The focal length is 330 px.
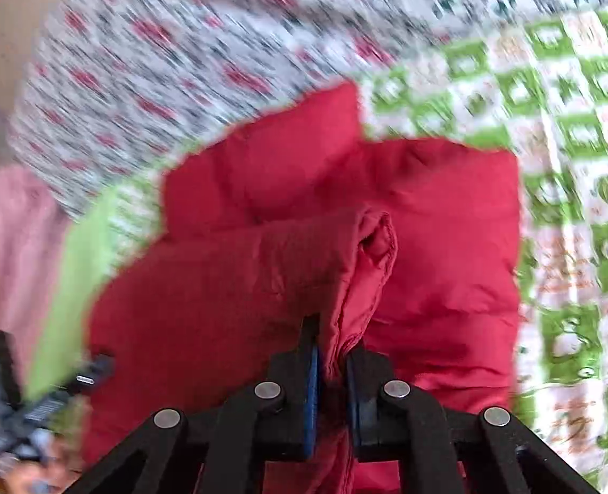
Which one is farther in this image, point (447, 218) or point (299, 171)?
point (299, 171)

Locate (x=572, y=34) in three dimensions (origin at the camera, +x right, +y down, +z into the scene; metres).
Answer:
(0.216, -0.174, 0.155)

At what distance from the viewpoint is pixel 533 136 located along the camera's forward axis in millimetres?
182

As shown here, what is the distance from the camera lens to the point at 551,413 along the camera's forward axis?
0.112 metres

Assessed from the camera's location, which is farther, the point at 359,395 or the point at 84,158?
the point at 84,158

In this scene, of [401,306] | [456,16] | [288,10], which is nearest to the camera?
[401,306]

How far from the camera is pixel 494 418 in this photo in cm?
5.9

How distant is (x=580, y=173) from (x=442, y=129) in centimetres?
11.5

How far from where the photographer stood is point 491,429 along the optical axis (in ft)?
0.183

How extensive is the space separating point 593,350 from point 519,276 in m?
0.065

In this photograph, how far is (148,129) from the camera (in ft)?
1.321

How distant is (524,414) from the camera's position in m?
0.122

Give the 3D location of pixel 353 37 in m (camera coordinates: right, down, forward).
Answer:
(0.044, -0.200, 0.265)

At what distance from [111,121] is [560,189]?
0.525 metres

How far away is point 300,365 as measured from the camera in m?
0.087

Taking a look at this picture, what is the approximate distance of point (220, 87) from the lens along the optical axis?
13.24 inches

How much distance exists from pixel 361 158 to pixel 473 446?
0.222 meters

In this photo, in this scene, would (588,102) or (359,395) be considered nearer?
(359,395)

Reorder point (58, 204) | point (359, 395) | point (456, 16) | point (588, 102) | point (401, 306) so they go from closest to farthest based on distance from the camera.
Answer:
point (359, 395)
point (401, 306)
point (588, 102)
point (456, 16)
point (58, 204)

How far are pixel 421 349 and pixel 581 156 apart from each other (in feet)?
0.569

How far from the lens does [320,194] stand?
0.253 metres

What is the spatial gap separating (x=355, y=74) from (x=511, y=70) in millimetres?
158

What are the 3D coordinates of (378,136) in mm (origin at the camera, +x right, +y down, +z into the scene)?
(65, -97, 272)
